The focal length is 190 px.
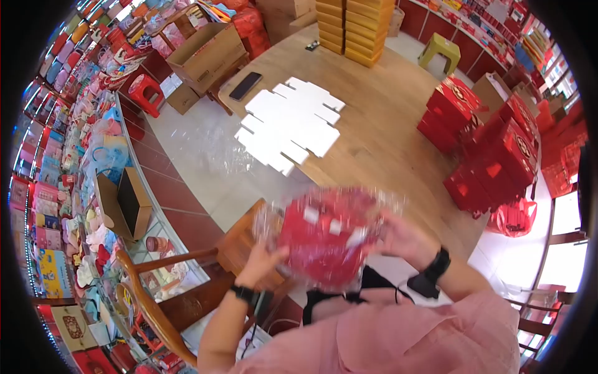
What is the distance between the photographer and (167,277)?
0.75 meters

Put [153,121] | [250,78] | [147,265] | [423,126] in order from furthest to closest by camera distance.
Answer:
1. [153,121]
2. [250,78]
3. [423,126]
4. [147,265]

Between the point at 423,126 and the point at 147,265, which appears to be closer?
the point at 147,265

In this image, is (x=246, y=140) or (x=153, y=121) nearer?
(x=246, y=140)

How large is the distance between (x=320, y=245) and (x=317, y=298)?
27.1cm

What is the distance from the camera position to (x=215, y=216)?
1.38 meters

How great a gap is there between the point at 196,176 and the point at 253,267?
4.260 ft

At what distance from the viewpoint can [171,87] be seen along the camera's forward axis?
136.2cm

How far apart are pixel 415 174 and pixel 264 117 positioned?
571 millimetres

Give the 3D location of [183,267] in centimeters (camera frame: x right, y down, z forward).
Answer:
(-58.0, 38.5, 75.8)

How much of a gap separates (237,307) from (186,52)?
55.79 inches

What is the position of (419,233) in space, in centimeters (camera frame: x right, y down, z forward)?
(21.2, 7.8, 29.0)

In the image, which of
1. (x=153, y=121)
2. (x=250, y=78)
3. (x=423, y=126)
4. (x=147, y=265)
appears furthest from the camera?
(x=153, y=121)

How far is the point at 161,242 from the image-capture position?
0.76 m

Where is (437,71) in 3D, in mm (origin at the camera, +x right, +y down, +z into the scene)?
(1367, -1187, 1279)

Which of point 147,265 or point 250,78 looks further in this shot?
point 250,78

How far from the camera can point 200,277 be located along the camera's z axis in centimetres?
70.2

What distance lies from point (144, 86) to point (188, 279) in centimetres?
208.0

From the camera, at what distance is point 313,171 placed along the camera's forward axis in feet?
1.97

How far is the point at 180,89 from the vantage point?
148.4 centimetres

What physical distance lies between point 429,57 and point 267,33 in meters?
1.65

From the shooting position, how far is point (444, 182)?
552 millimetres

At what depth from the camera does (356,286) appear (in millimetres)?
446
